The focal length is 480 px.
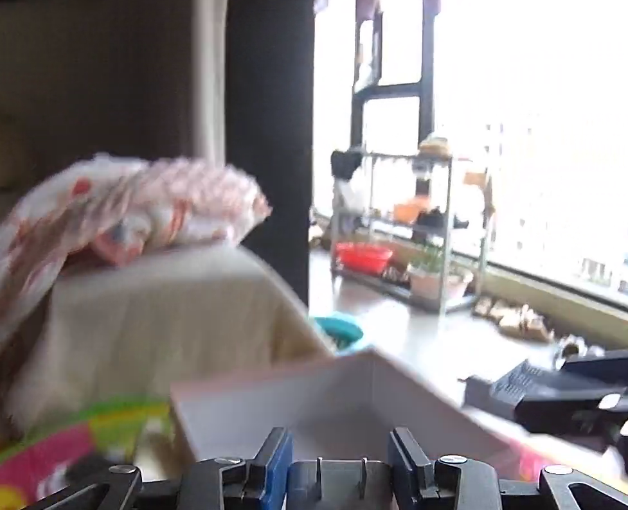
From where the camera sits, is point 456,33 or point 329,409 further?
point 456,33

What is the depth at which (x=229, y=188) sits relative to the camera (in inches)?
23.01

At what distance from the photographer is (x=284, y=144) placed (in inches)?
44.00

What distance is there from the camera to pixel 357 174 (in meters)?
2.761

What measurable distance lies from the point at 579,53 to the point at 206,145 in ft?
6.823

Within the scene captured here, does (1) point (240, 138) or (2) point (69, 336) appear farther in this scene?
(1) point (240, 138)

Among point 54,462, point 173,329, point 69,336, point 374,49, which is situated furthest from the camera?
point 374,49

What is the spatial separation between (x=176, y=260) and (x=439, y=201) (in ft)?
6.939

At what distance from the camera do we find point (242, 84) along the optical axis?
1049 millimetres

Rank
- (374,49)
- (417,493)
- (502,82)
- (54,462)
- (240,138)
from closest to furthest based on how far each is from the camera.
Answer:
1. (417,493)
2. (54,462)
3. (240,138)
4. (502,82)
5. (374,49)

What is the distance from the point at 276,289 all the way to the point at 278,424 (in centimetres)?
16.3

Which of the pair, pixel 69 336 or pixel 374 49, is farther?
pixel 374 49

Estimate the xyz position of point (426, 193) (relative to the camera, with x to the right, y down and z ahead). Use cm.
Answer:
(65.0, -36.8, 274.7)

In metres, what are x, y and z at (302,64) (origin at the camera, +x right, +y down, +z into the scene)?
(-0.031, -0.470, 1.117)

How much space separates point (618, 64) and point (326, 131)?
7.267ft

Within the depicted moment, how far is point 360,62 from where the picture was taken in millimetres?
2996

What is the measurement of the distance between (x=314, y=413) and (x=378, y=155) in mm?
2314

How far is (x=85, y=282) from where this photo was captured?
454 mm

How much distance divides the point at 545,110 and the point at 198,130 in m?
2.065

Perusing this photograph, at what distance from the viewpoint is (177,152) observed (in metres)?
0.824

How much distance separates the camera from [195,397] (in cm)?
38.9

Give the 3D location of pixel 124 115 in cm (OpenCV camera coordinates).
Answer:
(-46.0, -35.0, 108.0)

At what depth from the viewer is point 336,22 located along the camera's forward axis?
309.1cm
